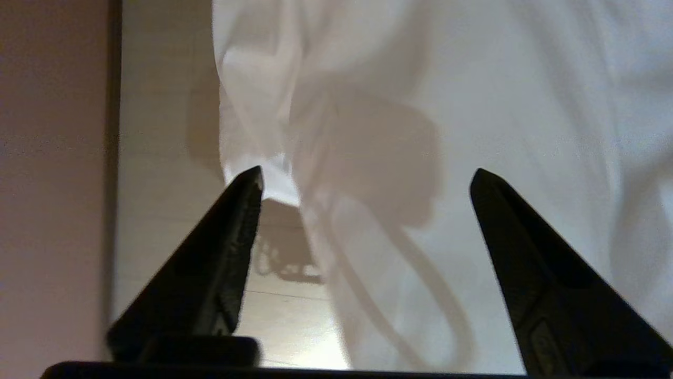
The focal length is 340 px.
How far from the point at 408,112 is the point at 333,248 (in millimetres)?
123

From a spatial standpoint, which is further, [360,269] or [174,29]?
[174,29]

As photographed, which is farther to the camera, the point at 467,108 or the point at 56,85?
the point at 56,85

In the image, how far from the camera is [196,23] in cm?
98.4

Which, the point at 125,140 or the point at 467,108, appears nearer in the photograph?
the point at 467,108

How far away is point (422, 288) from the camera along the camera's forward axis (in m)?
0.27

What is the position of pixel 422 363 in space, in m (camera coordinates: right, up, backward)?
(0.071, -0.138, -0.276)

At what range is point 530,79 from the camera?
0.25 meters

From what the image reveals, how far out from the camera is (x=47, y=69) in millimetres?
874

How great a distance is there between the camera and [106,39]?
3.294ft

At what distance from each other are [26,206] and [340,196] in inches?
39.84

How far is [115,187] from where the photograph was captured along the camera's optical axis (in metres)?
1.09

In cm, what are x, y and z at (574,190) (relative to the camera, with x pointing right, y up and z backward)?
(17.8, 0.2, -25.1)

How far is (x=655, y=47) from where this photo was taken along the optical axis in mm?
235

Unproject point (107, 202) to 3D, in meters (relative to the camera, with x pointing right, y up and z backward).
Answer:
(-0.733, -0.030, -1.090)

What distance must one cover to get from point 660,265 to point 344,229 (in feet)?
0.76

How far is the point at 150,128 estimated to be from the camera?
1.05 m

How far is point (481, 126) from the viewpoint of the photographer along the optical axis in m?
0.25

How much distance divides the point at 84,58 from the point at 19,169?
350 mm

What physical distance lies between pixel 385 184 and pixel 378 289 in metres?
0.09

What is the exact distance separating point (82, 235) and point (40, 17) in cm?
59.7
